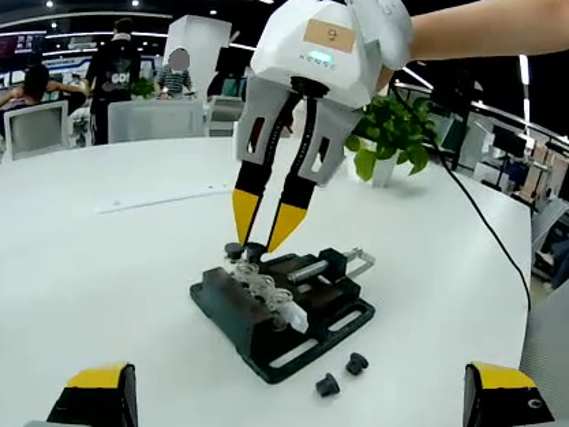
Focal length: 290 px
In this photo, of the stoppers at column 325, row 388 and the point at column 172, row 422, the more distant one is the stoppers at column 325, row 388.
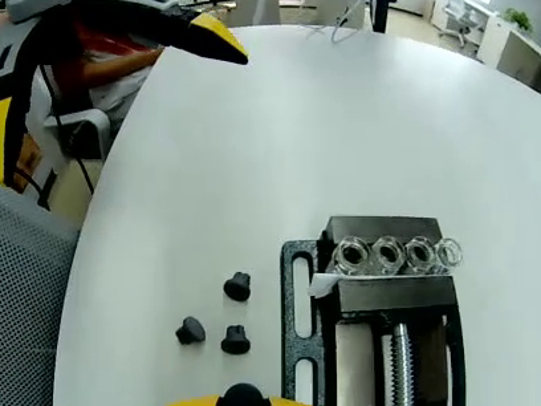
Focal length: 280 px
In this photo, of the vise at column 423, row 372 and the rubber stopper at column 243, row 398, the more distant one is the vise.
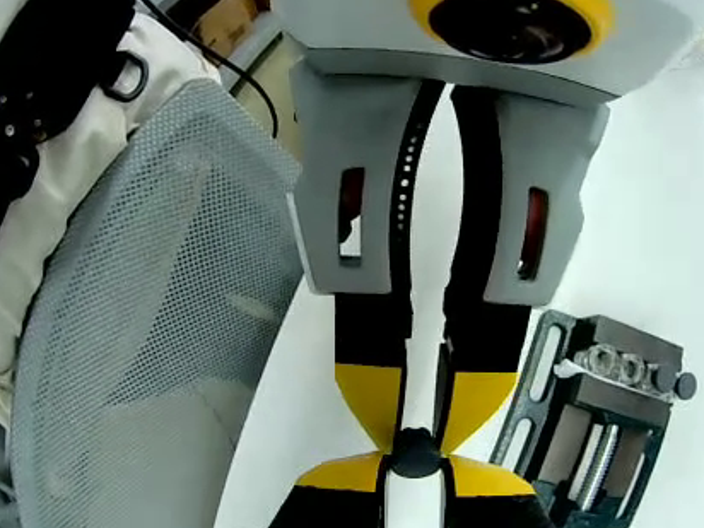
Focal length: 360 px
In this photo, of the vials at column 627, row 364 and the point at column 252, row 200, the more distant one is the point at column 252, row 200.
